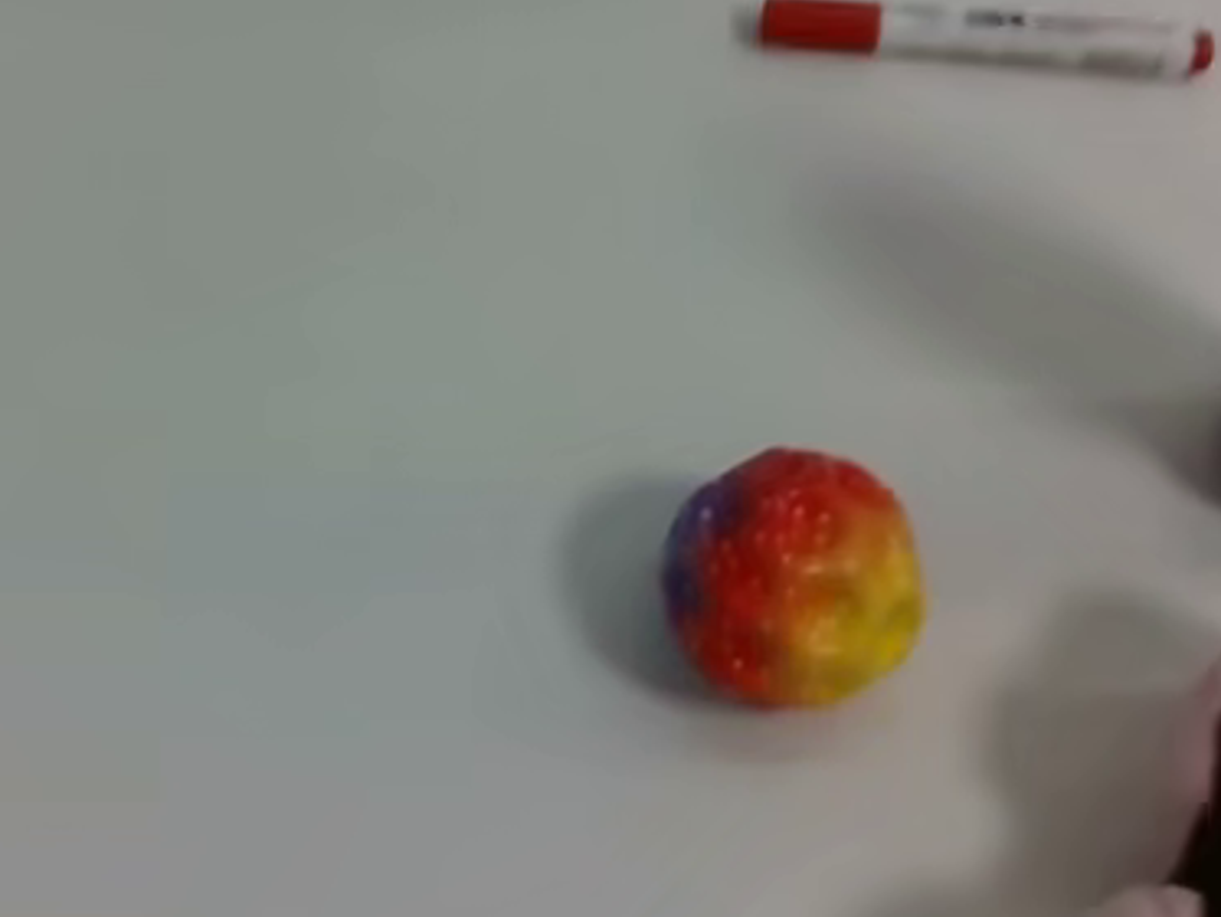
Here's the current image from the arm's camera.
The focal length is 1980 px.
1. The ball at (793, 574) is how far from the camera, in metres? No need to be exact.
0.48
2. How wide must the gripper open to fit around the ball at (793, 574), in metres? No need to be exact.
0.06
